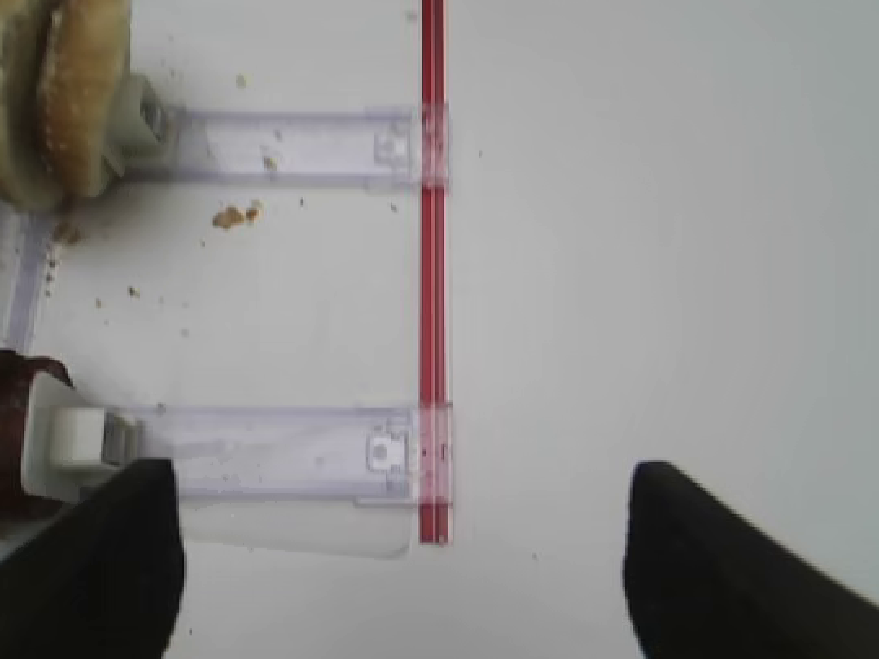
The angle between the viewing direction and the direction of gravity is 17°.
